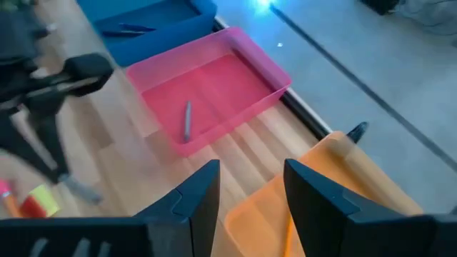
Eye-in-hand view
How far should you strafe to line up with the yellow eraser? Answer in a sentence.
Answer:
I'd say 30 cm to the left.
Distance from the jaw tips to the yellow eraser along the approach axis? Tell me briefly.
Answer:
Close to 19 cm.
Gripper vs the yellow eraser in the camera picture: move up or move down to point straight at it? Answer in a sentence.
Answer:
I'd say down.
